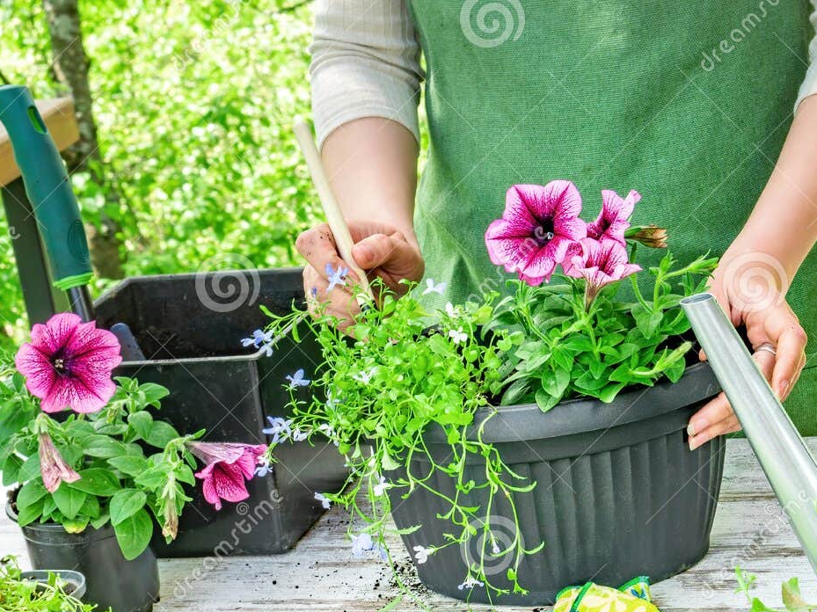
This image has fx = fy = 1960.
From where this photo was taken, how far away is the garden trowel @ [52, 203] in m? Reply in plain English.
The garden trowel @ [52, 203] sits about 1.66 m away.
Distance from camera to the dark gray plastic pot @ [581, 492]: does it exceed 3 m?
No
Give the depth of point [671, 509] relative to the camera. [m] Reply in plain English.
Looks like 1.64 m.
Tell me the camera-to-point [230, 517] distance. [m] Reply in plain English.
About 1.75 m from the camera.
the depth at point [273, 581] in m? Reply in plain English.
I'd estimate 1.72 m.
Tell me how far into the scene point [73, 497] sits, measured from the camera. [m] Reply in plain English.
The depth is 1.61 m.
